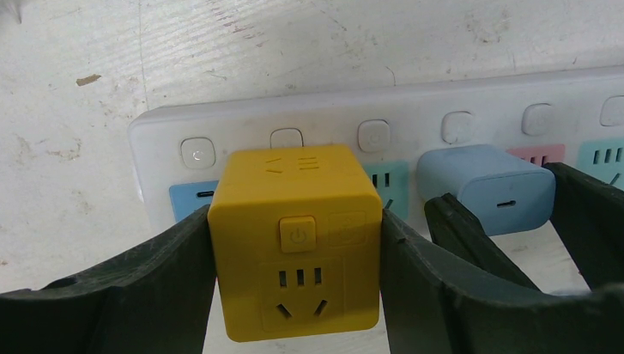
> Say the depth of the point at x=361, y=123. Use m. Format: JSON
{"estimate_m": 0.176}
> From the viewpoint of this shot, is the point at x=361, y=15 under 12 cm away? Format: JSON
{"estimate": false}
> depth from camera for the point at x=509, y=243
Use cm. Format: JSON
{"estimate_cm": 24.6}
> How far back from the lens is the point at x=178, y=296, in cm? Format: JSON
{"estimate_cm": 10.2}
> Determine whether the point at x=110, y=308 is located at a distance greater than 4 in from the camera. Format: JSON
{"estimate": false}
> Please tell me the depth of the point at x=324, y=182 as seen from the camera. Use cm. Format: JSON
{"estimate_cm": 13.5}
